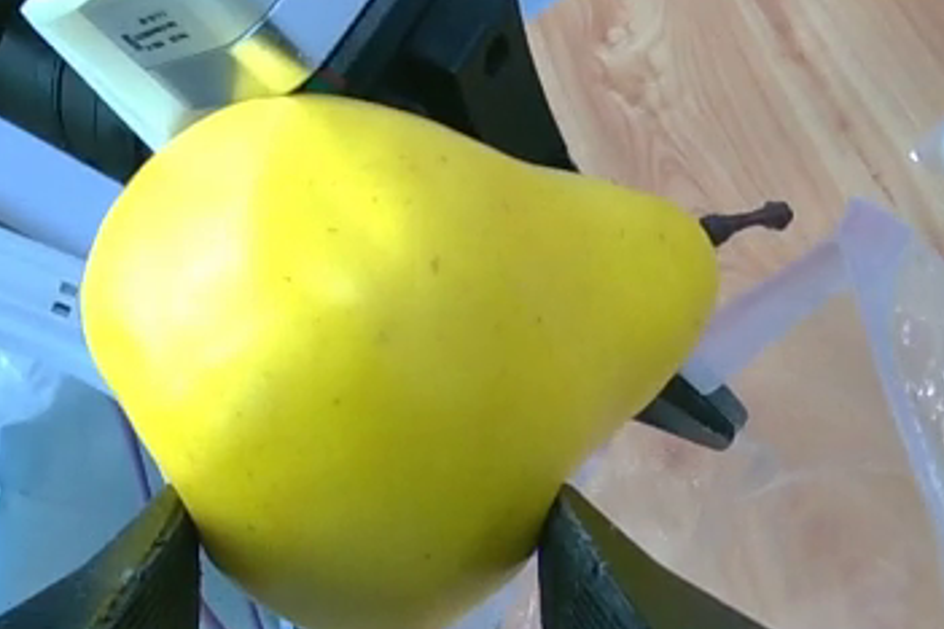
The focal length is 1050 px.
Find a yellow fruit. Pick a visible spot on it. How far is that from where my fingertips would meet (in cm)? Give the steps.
Where the fingertips would meet: at (378, 506), depth: about 14.9 cm
Yellow fruit: at (372, 326), depth: about 11.1 cm
Forward = object depth - fingertip depth = 11.1 - 14.9 = -3.8 cm
Right of the fingertips: about 0.0 cm
Down from the fingertips: about -2.4 cm
Distance = sqrt(forward^2 + right^2 + down^2) = sqrt((-3.8)^2 + 0.0^2 + (-2.4)^2) = 4.5 cm
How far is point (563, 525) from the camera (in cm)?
12.4
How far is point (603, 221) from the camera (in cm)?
13.2
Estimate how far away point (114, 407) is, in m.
0.86
